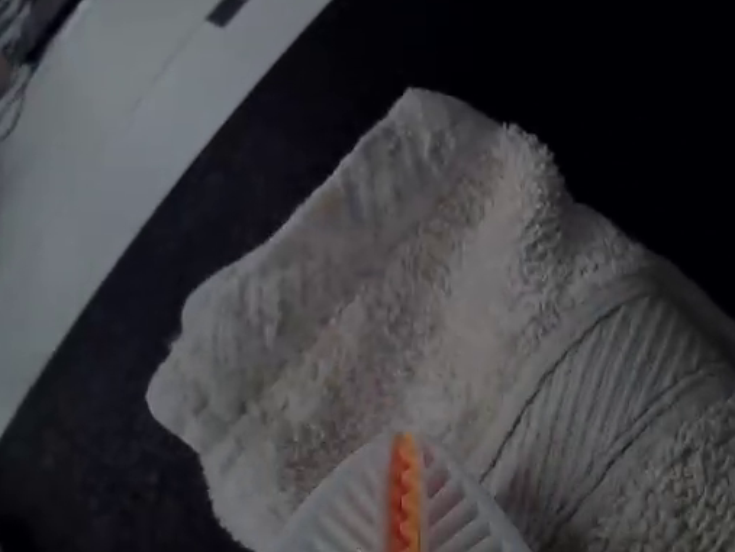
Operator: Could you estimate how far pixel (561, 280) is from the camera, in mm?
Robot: Around 128 millimetres.
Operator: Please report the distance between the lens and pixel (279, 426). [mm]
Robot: Around 146 millimetres.
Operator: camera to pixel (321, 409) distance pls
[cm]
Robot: Around 14.5 centimetres.
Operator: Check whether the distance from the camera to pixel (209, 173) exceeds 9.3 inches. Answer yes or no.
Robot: Yes.
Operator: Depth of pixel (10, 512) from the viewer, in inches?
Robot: Around 14.0 inches.
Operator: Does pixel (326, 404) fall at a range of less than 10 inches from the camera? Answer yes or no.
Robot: Yes.
